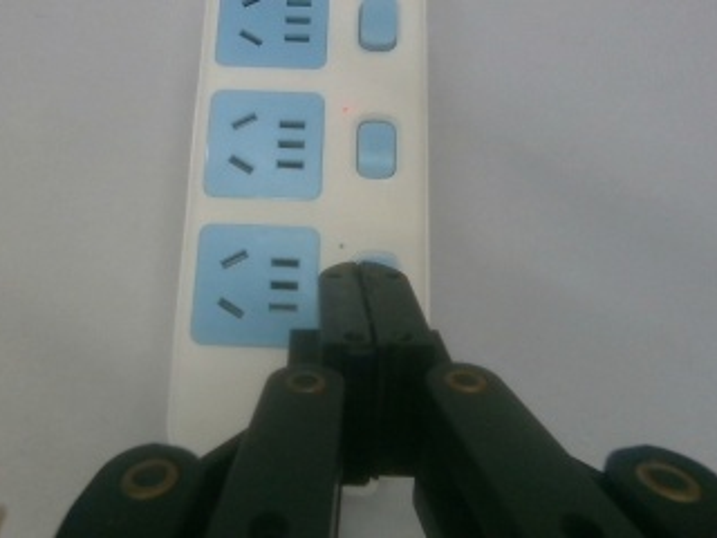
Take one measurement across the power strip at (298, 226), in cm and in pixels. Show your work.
Real span ~ 6.8 cm
Opposite edges: (187, 226), (426, 226)
Span in the image = 426 - 187 = 239 px
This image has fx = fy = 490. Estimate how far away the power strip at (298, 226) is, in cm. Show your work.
Distance from the camera = focal length * real span / span in the image = 490 * 6.8 / 239 = 13.9 cm
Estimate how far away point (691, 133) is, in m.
0.179
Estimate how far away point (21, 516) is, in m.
0.150
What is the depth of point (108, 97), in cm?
17.7
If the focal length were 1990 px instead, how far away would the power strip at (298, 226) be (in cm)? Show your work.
Distance from the camera = focal length * real span / span in the image = 1990 * 6.8 / 239 = 56.6 cm
